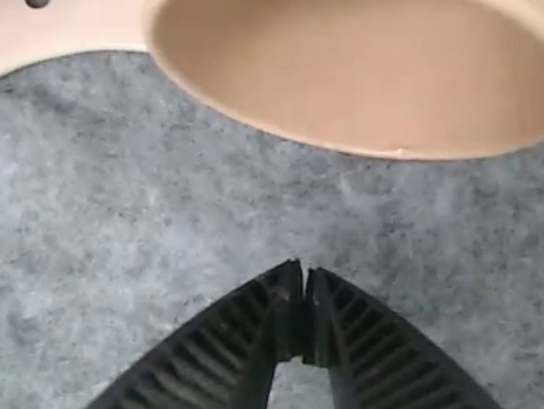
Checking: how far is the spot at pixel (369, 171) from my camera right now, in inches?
I'd estimate 5.7in.
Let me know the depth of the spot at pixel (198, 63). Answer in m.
Looks like 0.125m.
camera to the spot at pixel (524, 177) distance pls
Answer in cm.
Close to 14.0cm.
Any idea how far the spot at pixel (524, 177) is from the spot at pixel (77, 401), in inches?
4.6in or so.
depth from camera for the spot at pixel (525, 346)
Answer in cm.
Looks like 13.6cm.
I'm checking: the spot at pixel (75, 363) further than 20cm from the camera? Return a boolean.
false
